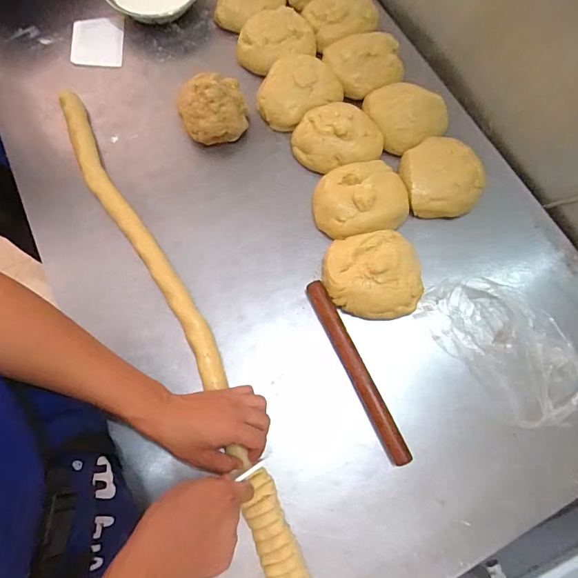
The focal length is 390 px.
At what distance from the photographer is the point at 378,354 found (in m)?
0.592

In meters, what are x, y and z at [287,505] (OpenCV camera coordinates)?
(-0.002, 0.288, 0.513)

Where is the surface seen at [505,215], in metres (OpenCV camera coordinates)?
(0.364, -0.123, 0.646)

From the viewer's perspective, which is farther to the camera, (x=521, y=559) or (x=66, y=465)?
(x=521, y=559)

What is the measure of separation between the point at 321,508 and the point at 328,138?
0.552 metres

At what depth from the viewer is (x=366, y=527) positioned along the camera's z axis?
50.2cm

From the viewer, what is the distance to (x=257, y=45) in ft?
2.296

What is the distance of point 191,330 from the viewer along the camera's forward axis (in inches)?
21.93

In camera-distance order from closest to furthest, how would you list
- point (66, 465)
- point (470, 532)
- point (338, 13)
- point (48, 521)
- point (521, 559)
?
point (48, 521) < point (66, 465) < point (470, 532) < point (521, 559) < point (338, 13)

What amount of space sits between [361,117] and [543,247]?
36.9 centimetres

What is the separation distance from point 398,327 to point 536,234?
0.939 feet

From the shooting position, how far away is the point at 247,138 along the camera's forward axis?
2.244 feet

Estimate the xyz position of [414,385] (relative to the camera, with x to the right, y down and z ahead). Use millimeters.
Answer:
(187, 144, 575)

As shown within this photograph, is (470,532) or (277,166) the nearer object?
(470,532)

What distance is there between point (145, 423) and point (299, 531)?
9.84 inches

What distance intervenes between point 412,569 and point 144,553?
342 mm

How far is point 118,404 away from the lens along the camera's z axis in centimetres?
42.0

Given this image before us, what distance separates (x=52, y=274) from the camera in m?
0.642

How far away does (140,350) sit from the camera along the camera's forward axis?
56.8 centimetres

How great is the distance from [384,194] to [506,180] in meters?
0.225

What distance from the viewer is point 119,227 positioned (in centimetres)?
62.0

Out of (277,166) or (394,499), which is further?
(277,166)

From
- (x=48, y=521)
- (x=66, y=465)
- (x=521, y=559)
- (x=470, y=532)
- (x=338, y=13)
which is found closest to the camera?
(x=48, y=521)
